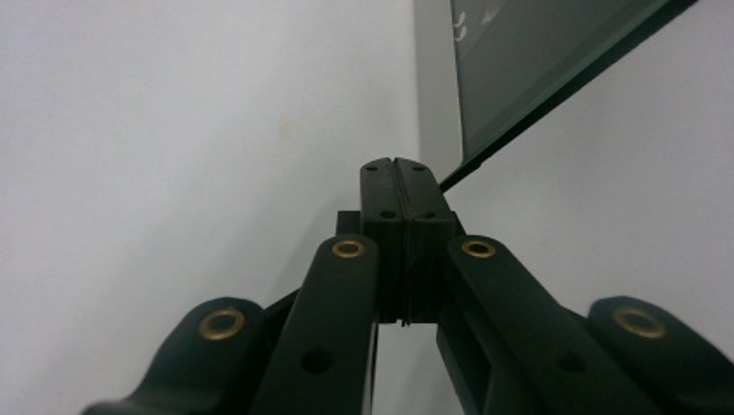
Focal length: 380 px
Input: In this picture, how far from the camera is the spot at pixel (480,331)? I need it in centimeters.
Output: 6.1 cm.
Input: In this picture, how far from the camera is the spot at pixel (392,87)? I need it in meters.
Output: 0.149 m.
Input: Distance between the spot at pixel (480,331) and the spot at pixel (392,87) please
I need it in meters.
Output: 0.112 m.
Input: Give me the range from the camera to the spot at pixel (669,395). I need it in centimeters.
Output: 4.7 cm.
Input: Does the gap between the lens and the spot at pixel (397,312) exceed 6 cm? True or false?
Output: True.
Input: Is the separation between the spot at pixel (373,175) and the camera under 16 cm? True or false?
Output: True.
